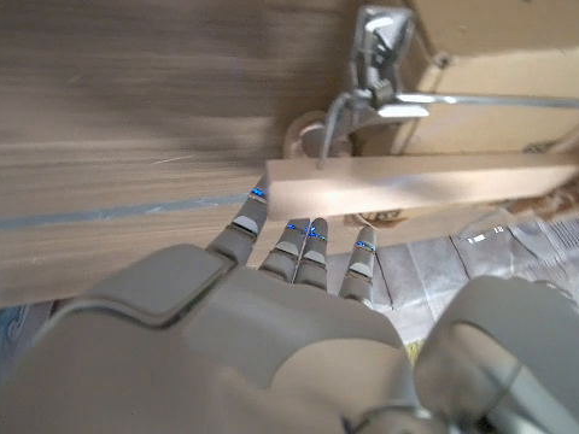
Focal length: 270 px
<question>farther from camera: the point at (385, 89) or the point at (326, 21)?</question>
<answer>the point at (326, 21)</answer>
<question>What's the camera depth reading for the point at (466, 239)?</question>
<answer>about 22 in</answer>
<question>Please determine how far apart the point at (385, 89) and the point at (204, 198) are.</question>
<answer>about 8 in</answer>
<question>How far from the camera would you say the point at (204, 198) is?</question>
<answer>about 11 in</answer>
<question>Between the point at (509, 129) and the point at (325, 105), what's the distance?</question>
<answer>about 4 in</answer>
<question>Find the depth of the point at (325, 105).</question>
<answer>about 7 in</answer>
